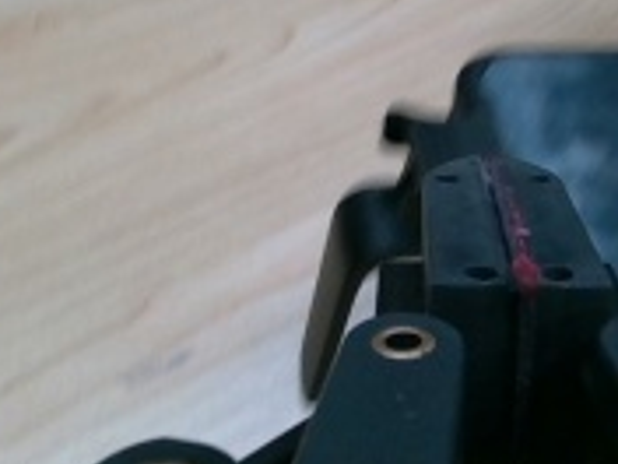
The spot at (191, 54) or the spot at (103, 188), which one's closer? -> the spot at (103, 188)
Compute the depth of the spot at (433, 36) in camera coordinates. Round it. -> 32 cm
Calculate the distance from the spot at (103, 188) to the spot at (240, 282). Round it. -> 6 cm
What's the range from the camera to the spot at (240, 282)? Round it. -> 23 cm
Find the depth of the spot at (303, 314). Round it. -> 22 cm
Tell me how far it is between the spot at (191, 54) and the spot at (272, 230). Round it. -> 10 cm
